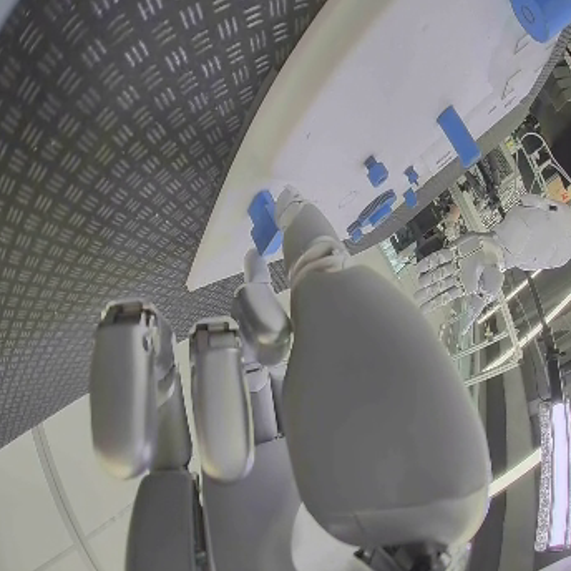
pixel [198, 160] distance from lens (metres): 0.092
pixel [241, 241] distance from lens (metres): 0.170
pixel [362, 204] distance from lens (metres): 0.260
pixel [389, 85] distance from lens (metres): 0.084
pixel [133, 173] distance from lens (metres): 0.076
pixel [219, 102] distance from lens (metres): 0.075
